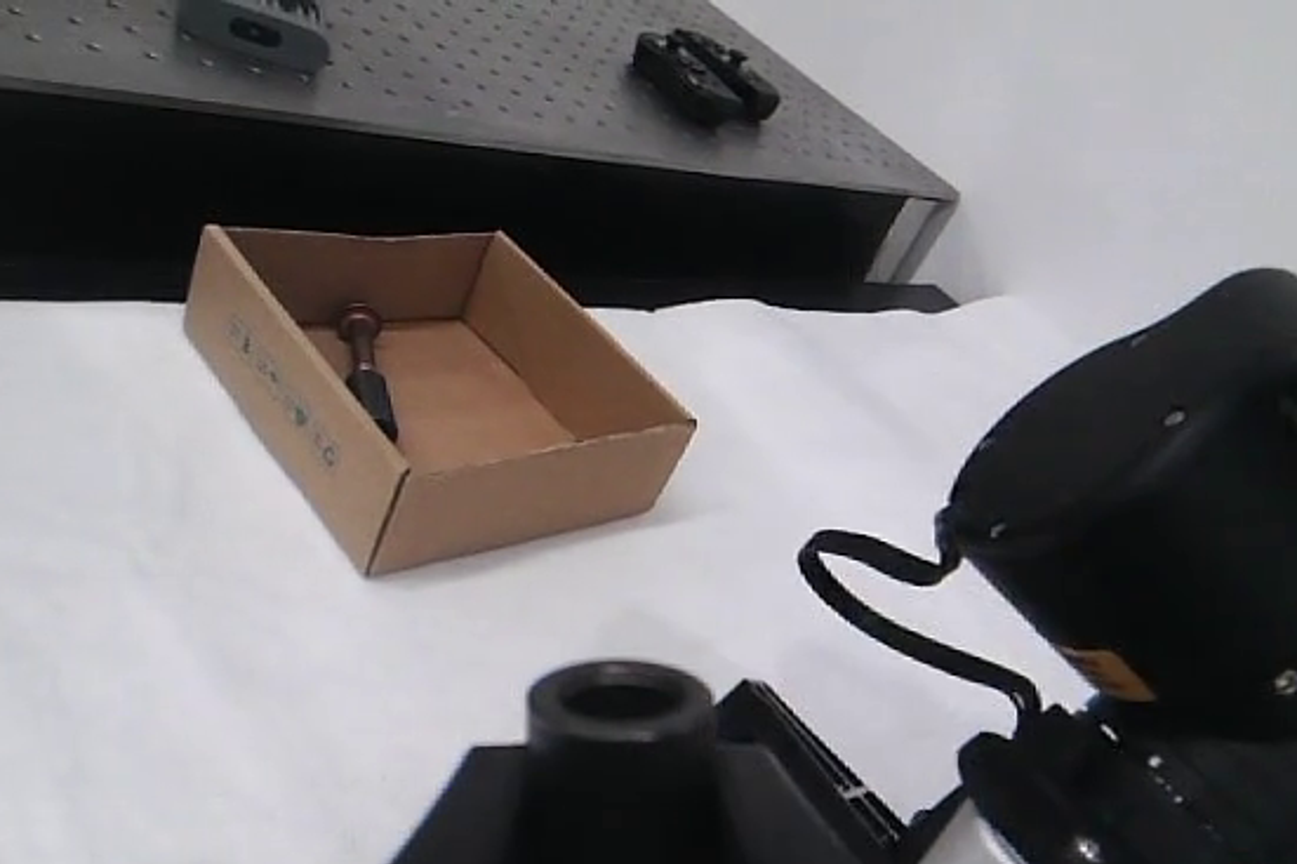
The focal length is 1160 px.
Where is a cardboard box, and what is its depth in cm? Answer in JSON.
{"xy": [464, 300], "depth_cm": 55.5}
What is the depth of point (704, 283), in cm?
75.1
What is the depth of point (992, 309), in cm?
86.9
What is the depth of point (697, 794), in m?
0.105
